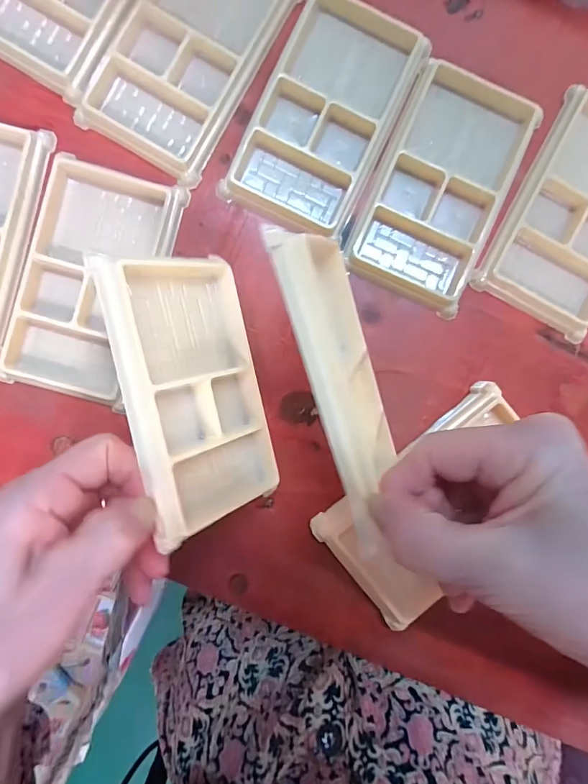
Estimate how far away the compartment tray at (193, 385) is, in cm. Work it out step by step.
Opposite edges: (95, 254), (173, 552)
Actual size ≈ 15.8 cm
Size in the image = sqrt((173 - 95)^2 + (552 - 254)^2) = 308 px
Focal length ≈ 420 px
Distance from the camera = focal length * actual size / size in the image = 420 * 15.8 / 308 = 21.5 cm
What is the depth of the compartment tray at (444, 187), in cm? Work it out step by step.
Opposite edges: (487, 80), (393, 291)
Actual size ≈ 13.9 cm
Size in the image = sqrt((487 - 393)^2 + (291 - 80)^2) = 231 px
Distance from the camera = focal length * actual size / size in the image = 420 * 13.9 / 231 = 25.3 cm
